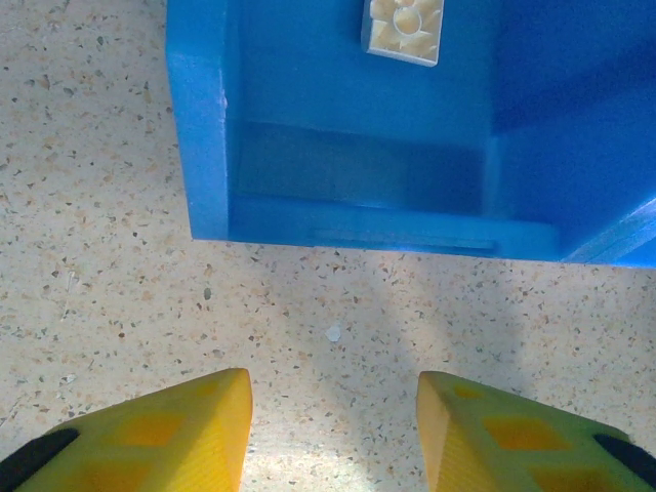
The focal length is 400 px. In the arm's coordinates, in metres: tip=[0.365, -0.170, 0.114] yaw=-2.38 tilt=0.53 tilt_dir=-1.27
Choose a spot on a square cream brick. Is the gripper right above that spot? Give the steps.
Square cream brick: pixel (405, 25)
Going straight down, the gripper lands at: (281, 315)
Offset right in the picture: about 0.050 m
Offset up in the picture: about 0.131 m
Picture right, in the arm's axes = (cos(yaw), sin(yaw)) = (cos(-2.38), sin(-2.38)) = (-0.724, -0.690)
Picture up, in the arm's axes = (-sin(yaw), cos(yaw)) = (0.690, -0.724)
Move = offset right * picture right + offset up * picture up = 0.050 * (-0.724, -0.690) + 0.131 * (0.690, -0.724) = (0.054, -0.129) m
Target = tip + move = (0.365, -0.170) + (0.054, -0.129) = (0.419, -0.299) m
Length of the move = sqrt(0.054^2 + (-0.129)^2) = 0.140 m
Lined up (within 0.02 m)? 0.140 >= 0.02, so no
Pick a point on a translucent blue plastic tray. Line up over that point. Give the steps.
Translucent blue plastic tray: pixel (200, 132)
Going straight down, the gripper lands at: (281, 315)
Offset right in the picture: about -0.030 m
Offset up in the picture: about 0.061 m
Picture right, in the arm's axes = (cos(yaw), sin(yaw)) = (cos(-2.38), sin(-2.38)) = (-0.724, -0.690)
Picture up, in the arm's axes = (-sin(yaw), cos(yaw)) = (0.690, -0.724)
Move = offset right * picture right + offset up * picture up = -0.030 * (-0.724, -0.690) + 0.061 * (0.690, -0.724) = (0.064, -0.023) m
Target = tip + move = (0.365, -0.170) + (0.064, -0.023) = (0.429, -0.193) m
Length of the move = sqrt(0.064^2 + (-0.023)^2) = 0.068 m
Lined up already (within 0.02 m)? 0.068 >= 0.02, so no
